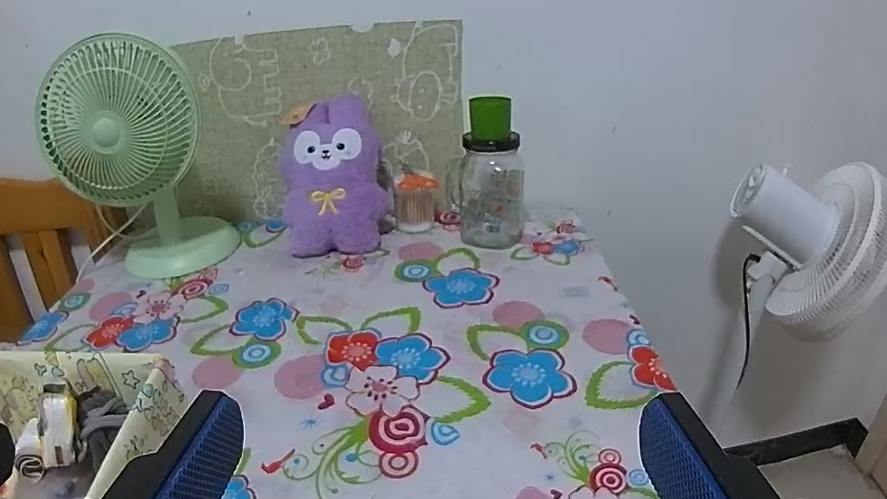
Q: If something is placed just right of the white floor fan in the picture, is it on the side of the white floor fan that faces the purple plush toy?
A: No.
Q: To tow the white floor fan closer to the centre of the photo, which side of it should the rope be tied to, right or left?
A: Left.
